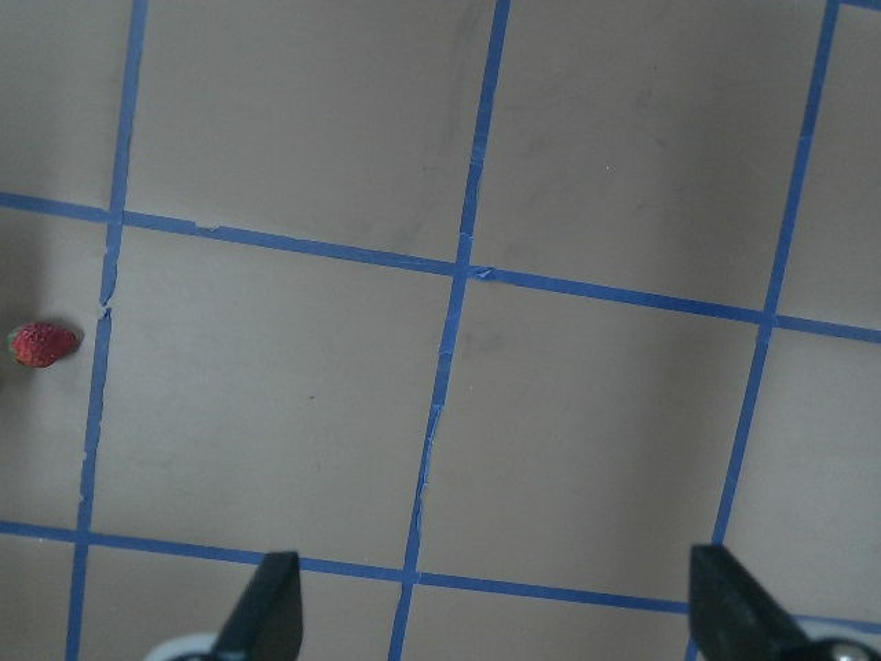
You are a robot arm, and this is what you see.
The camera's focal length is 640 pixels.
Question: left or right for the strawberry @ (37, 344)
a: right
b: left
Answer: b

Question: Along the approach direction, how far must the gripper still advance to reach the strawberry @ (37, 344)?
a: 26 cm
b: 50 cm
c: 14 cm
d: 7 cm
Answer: a

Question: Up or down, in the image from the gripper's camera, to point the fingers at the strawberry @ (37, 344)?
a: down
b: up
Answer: b

